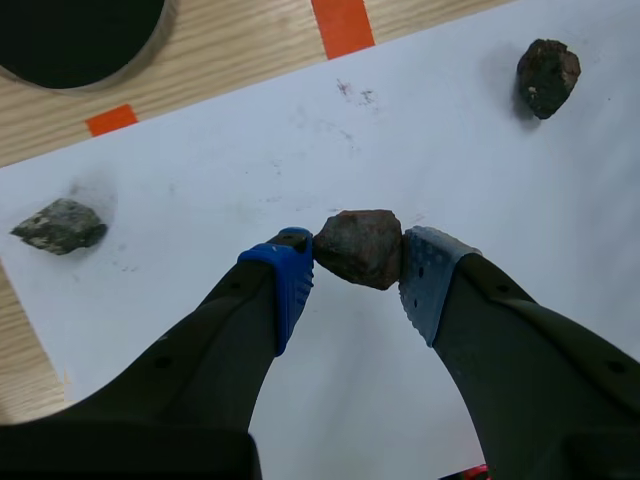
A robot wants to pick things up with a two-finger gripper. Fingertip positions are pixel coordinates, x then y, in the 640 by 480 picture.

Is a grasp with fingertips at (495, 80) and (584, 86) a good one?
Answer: Yes

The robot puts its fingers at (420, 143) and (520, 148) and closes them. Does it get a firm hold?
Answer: No

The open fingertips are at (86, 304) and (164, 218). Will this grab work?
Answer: No

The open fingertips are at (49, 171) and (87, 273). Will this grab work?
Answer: Yes

